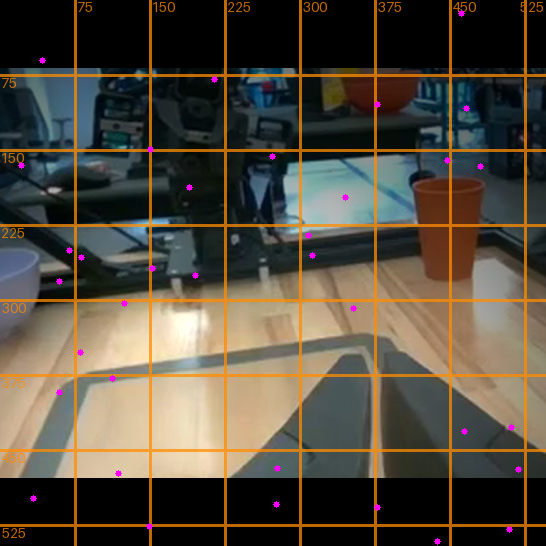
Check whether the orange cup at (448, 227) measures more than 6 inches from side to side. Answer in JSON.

{"answer": false}

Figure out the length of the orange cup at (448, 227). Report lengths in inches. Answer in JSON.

{"answer_in": 4.9}

